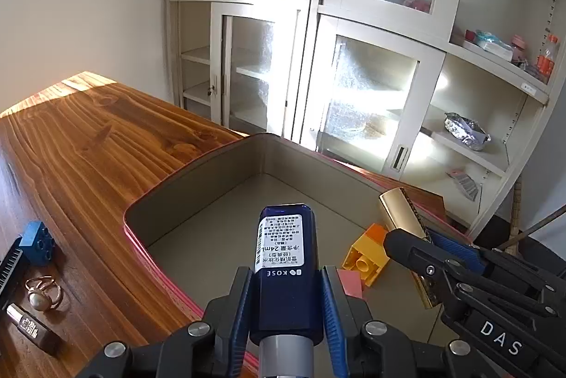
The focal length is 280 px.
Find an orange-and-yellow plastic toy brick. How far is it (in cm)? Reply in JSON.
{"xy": [365, 256], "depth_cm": 22.3}
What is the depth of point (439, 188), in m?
1.048
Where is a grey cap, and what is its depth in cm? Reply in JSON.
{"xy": [286, 361], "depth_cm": 8.8}
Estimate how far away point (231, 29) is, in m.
1.055
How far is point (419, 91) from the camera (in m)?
0.769
